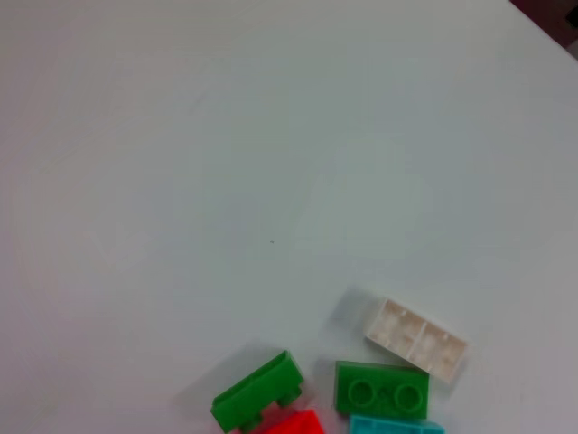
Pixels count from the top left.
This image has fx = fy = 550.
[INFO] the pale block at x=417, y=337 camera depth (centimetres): 19
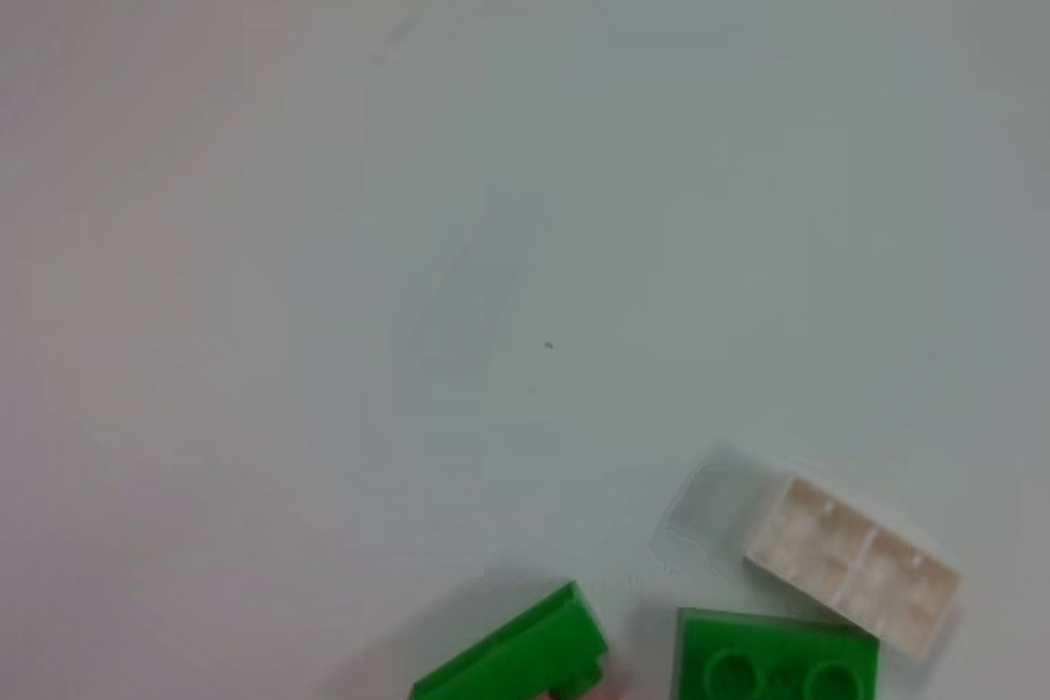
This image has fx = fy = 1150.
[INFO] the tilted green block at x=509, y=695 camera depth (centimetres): 18
